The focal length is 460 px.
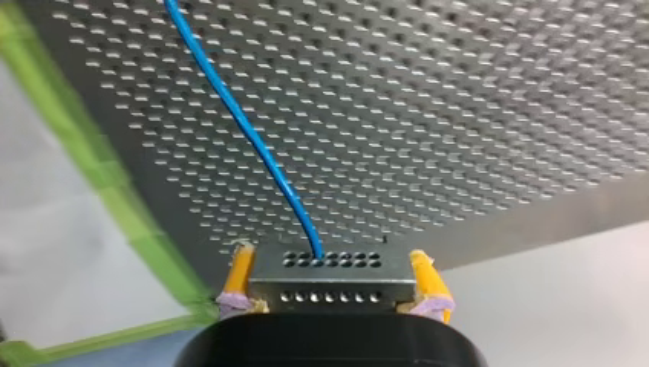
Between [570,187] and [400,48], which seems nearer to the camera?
[400,48]

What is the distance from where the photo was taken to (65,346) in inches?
24.12

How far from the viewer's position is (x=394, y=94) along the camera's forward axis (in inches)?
14.83

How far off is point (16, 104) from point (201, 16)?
0.190m

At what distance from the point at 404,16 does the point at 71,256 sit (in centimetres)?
42.6

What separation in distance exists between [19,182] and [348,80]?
0.339 meters

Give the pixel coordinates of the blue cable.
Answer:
[245, 127]

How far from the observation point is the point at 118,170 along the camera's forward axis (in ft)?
1.414

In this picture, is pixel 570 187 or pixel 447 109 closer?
pixel 447 109

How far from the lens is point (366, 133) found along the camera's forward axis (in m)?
0.402

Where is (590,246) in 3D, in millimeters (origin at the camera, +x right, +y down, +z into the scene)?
(267, 51, 469)

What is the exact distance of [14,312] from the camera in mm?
588

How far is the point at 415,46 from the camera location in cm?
35.4

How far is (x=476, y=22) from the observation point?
0.340 m

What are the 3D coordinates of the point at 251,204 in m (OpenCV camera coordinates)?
(-0.073, 0.008, 0.449)

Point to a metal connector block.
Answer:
(329, 288)

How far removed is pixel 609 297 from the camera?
0.518 m

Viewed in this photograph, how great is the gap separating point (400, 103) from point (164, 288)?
34.1cm

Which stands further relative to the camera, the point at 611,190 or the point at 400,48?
the point at 611,190
